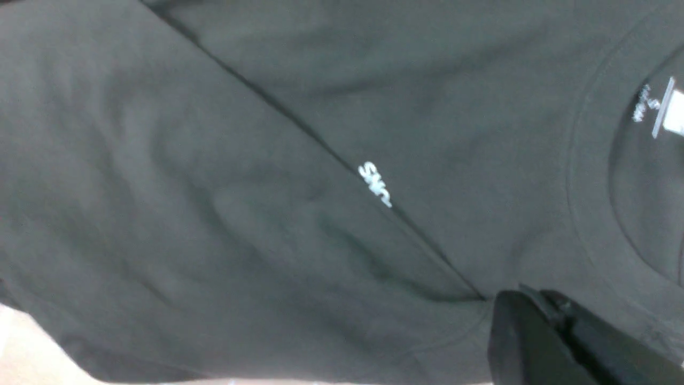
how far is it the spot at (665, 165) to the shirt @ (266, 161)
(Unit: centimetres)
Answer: 21
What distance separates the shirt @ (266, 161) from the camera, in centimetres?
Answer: 27
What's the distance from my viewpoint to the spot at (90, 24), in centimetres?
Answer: 28
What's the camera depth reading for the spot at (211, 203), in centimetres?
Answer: 28
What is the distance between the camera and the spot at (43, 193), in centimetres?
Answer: 29
